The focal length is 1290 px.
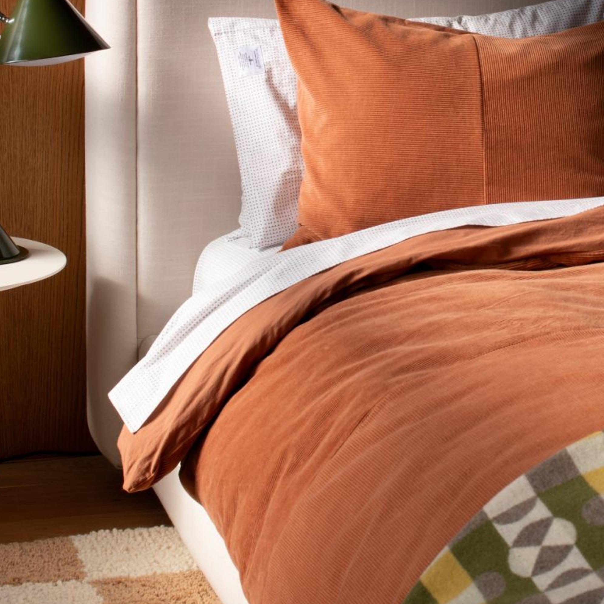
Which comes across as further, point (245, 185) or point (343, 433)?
point (245, 185)

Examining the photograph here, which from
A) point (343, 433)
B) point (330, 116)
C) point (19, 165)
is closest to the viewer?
point (343, 433)

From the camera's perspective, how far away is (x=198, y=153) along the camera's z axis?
2538 mm

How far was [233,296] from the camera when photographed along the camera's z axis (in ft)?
6.77

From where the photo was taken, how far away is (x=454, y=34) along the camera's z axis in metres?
2.38

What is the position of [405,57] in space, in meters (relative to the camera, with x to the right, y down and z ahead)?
(0.18, -0.43, 2.31)

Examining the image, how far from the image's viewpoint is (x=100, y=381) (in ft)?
8.52

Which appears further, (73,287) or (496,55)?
(73,287)

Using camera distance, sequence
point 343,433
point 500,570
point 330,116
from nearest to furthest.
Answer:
point 500,570
point 343,433
point 330,116

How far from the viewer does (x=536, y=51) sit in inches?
93.4

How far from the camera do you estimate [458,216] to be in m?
2.10

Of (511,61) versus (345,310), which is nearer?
(345,310)

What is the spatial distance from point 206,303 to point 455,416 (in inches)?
29.0

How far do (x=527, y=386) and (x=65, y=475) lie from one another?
1544mm

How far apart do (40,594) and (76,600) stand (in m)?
0.06

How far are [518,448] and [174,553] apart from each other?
3.90 ft

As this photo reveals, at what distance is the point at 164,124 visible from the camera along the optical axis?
2508 millimetres

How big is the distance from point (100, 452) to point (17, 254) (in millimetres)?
582

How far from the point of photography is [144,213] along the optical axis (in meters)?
2.52

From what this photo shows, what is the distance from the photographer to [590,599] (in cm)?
111

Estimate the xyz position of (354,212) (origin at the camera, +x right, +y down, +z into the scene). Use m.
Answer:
(0.09, -0.16, 2.26)

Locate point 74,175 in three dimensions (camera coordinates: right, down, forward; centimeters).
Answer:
(-49, -27, 275)

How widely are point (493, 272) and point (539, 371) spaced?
48 cm
